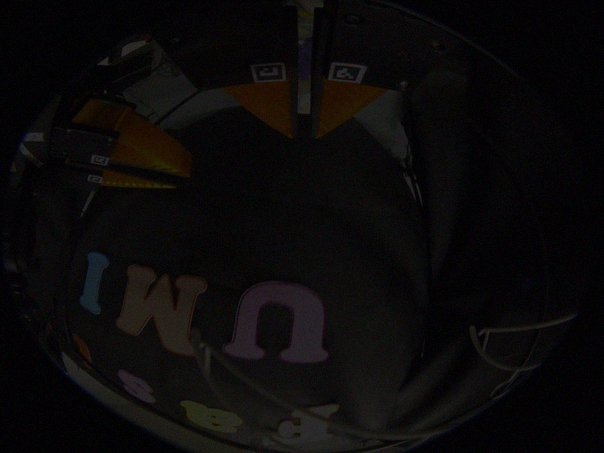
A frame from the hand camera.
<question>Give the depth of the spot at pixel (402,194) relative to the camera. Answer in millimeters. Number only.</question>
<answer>685</answer>
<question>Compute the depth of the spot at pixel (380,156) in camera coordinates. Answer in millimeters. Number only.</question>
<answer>753</answer>
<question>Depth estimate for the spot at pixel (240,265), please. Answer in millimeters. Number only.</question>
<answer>527</answer>
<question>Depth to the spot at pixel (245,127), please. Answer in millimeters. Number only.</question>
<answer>730</answer>
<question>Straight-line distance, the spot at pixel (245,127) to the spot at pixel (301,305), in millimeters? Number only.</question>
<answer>789</answer>
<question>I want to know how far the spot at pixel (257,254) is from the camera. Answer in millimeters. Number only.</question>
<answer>545</answer>
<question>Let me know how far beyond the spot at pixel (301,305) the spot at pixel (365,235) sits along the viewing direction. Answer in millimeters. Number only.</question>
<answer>86</answer>
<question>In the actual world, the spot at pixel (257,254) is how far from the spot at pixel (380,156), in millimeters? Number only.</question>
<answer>651</answer>
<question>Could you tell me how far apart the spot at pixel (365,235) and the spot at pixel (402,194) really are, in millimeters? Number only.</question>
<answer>262</answer>
